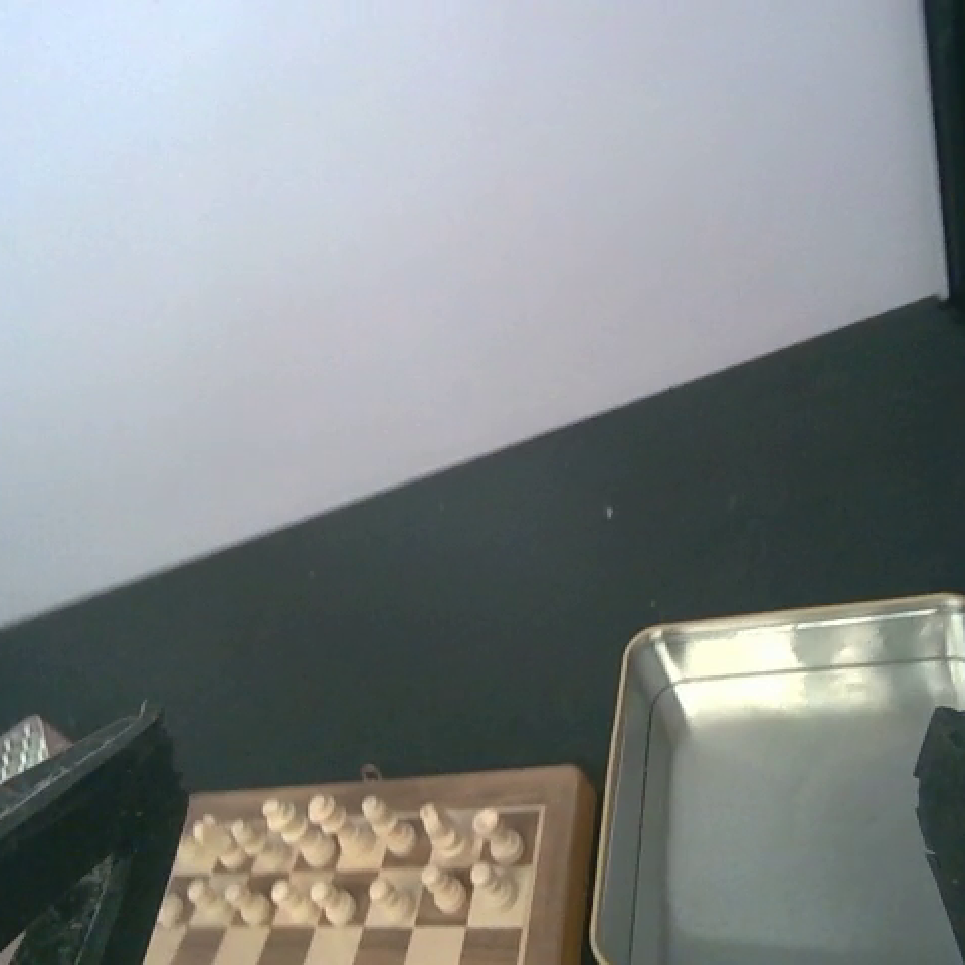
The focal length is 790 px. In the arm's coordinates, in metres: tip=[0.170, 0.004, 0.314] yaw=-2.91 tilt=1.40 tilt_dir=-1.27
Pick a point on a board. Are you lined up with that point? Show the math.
Board: at (571, 865)
Going straight down, the gripper lands: below the picture
Error right in the picture ≈ -0.098 m
Error up in the picture ≈ 0.144 m
Picture right, in the arm's axes = (cos(yaw), sin(yaw)) = (cos(-2.91), sin(-2.91)) = (-0.973, -0.230)
Picture up, in the arm's axes = (-sin(yaw), cos(yaw)) = (0.230, -0.973)
Move = error right × picture right + error up × picture up = -0.098 × (-0.973, -0.230) + 0.144 × (0.230, -0.973) = (0.128, -0.118) m
New position = tip + move = (0.170, 0.004) + (0.128, -0.118) = (0.298, -0.114) m
Length of the move = √(0.128² + (-0.118)²) = 0.174 m
Lined up (within 0.02 m)? 0.174 ≥ 0.02, so no
